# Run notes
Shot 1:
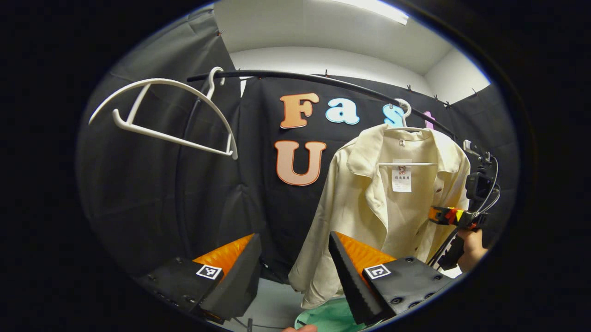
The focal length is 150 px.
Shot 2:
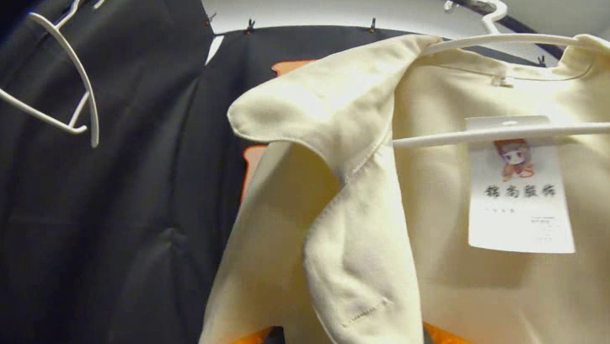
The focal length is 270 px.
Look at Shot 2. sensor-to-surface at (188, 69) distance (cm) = 98
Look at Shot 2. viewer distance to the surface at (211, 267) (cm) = 77
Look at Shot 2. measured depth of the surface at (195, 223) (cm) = 82
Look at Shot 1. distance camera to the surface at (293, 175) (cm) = 89
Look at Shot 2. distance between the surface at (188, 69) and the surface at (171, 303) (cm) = 98
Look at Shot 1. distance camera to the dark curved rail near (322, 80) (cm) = 21
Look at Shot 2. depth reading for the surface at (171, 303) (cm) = 68
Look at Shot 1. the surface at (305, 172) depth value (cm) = 90
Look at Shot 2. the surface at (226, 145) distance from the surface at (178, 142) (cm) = 19
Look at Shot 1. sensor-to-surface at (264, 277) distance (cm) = 88
